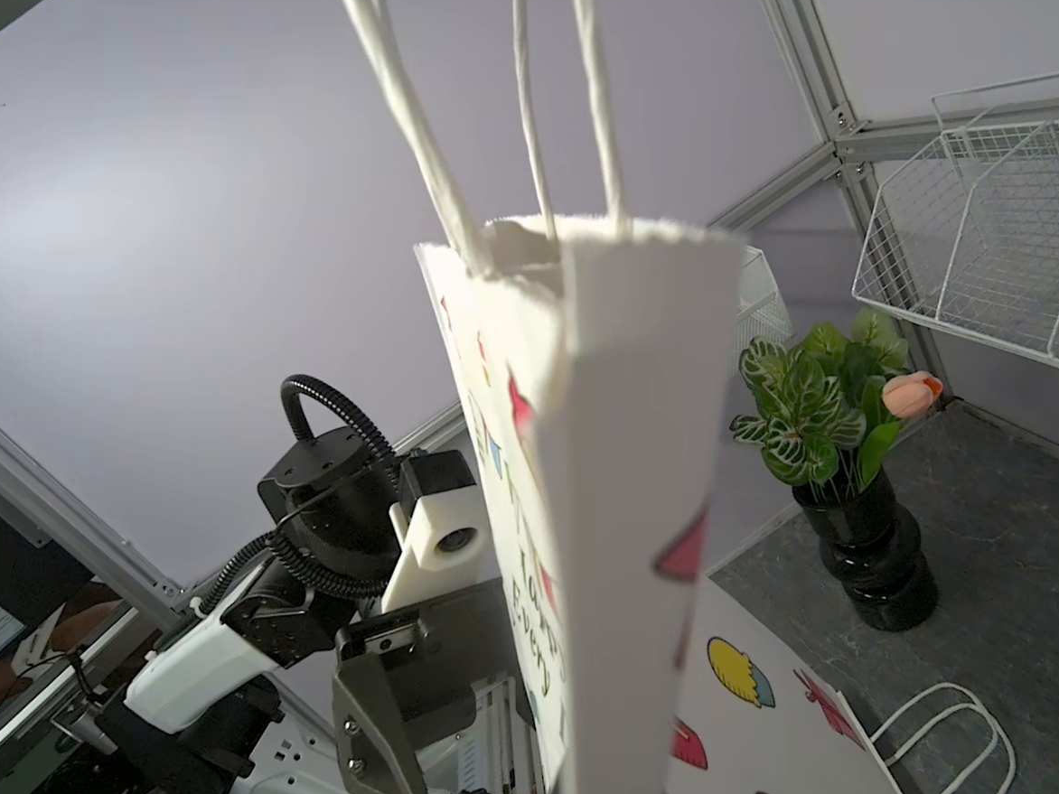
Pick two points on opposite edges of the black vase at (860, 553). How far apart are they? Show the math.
Real span ≈ 9.9 cm
Edge pixels: (826, 568), (919, 529)
Span in the image = √((919 − 826)² + (568 − 529)²) = 101 px
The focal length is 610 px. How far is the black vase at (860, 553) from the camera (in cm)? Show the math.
Depth = focal length × real span / span in the image = 610 × 9.9 / 101 = 59.8 cm
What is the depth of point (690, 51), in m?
0.707
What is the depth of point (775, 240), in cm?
79.4
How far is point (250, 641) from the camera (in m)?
0.386
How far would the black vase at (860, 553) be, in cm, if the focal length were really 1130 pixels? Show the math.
Depth = focal length × real span / span in the image = 1130 × 9.9 / 101 = 110.8 cm
